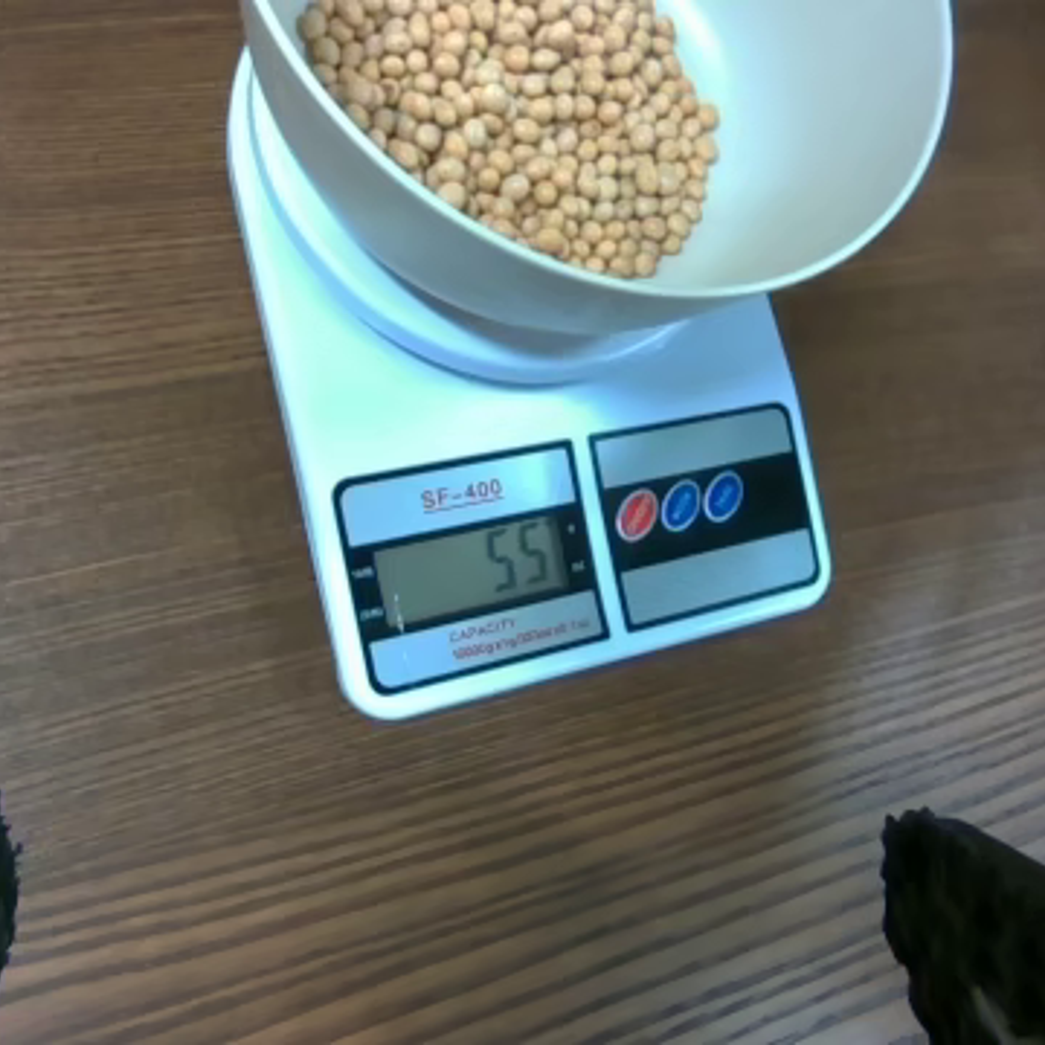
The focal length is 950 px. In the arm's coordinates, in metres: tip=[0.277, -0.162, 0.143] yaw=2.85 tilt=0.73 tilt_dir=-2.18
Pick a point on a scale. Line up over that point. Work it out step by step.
Scale: pixel (564, 521)
Spot straight below the gripper: (302, 789)
Error right in the image ≈ 0.065 m
Error up in the image ≈ 0.071 m
Image right, in the arm's axes = (cos(yaw), sin(yaw)) = (cos(2.85), sin(2.85)) = (-0.958, 0.287)
Image up, in the arm's axes = (-sin(yaw), cos(yaw)) = (-0.287, -0.958)
Move = error right × image right + error up × image up = 0.065 × (-0.958, 0.287) + 0.071 × (-0.287, -0.958) = (-0.083, -0.049) m
Target = tip + move = (0.277, -0.162) + (-0.083, -0.049) = (0.194, -0.211) m
Distance to move = √((-0.083)² + (-0.049)²) = 0.096 m
Lined up already (within 0.02 m)? 0.096 ≥ 0.02, so no
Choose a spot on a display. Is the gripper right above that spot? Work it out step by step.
Display: pixel (500, 564)
Spot straight below the gripper: (302, 789)
Error right in the image ≈ 0.047 m
Error up in the image ≈ 0.058 m
Image right, in the arm's axes = (cos(yaw), sin(yaw)) = (cos(2.85), sin(2.85)) = (-0.958, 0.287)
Image up, in the arm's axes = (-sin(yaw), cos(yaw)) = (-0.287, -0.958)
Move = error right × image right + error up × image up = 0.047 × (-0.958, 0.287) + 0.058 × (-0.287, -0.958) = (-0.062, -0.042) m
Target = tip + move = (0.277, -0.162) + (-0.062, -0.042) = (0.215, -0.204) m
Distance to move = √((-0.062)² + (-0.042)²) = 0.075 m
Lined up (within 0.02 m)? 0.075 ≥ 0.02, so no
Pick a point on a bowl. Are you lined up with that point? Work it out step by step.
Bowl: pixel (822, 74)
Spot straight below the gripper: (302, 789)
Error right in the image ≈ 0.118 m
Error up in the image ≈ 0.182 m
Image right, in the arm's axes = (cos(yaw), sin(yaw)) = (cos(2.85), sin(2.85)) = (-0.958, 0.287)
Image up, in the arm's axes = (-sin(yaw), cos(yaw)) = (-0.287, -0.958)
Move = error right × image right + error up × image up = 0.118 × (-0.958, 0.287) + 0.182 × (-0.287, -0.958) = (-0.165, -0.140) m
Target = tip + move = (0.277, -0.162) + (-0.165, -0.140) = (0.112, -0.302) m
Distance to move = √((-0.165)² + (-0.140)²) = 0.216 m
Lined up (within 0.02 m)? 0.216 ≥ 0.02, so no
